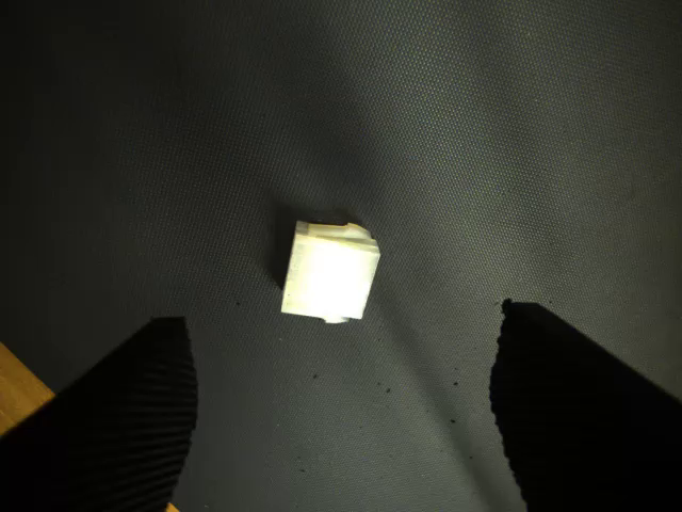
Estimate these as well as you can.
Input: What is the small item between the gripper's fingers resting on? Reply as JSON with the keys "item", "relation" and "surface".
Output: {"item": "small white block", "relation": "on", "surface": "dark textured surface"}
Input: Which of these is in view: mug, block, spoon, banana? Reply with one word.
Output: Block
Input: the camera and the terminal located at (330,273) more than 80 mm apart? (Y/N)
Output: Y
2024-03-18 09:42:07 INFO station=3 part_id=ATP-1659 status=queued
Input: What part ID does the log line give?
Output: The part ID in the log line is ATP-1659.
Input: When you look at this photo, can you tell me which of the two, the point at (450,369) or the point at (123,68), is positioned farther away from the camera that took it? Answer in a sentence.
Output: The point at (450,369) is deeper.
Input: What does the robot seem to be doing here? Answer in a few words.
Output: Reaching to pick something up
